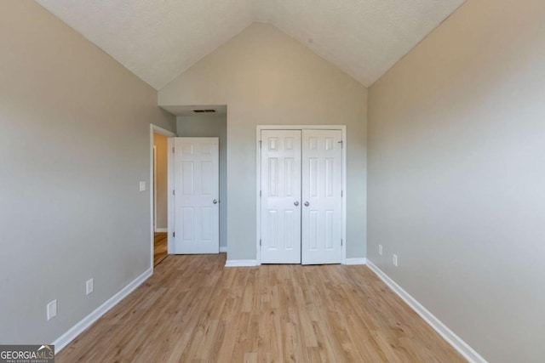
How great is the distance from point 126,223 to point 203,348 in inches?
64.7

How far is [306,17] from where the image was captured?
284 centimetres

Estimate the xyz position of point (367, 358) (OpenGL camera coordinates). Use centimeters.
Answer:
(69, -129, -173)

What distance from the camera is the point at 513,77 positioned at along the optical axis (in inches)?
55.0

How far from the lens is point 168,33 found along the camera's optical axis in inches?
103

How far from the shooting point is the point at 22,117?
1.56 metres

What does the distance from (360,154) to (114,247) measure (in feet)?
10.9

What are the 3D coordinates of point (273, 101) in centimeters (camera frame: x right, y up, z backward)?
(2, 115, -341)

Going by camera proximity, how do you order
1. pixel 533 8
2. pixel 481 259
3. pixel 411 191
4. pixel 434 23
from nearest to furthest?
pixel 533 8 < pixel 481 259 < pixel 434 23 < pixel 411 191

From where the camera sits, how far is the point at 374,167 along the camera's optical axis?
10.8 ft

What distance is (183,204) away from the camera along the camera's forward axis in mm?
3977

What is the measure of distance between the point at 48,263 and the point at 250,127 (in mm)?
2550

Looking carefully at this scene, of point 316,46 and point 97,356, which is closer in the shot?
point 97,356

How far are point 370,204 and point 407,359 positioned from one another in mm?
1962

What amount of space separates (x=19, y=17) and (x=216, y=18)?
6.08ft

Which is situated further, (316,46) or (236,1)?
(316,46)

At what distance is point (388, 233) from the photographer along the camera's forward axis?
2881mm

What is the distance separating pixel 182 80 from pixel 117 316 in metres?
2.95

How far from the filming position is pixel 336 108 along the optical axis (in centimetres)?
346

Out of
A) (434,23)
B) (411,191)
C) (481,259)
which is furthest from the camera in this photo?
(411,191)

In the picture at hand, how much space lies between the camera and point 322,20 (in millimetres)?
2732

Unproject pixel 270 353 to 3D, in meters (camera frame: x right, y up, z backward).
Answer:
(-0.02, -1.28, -1.77)
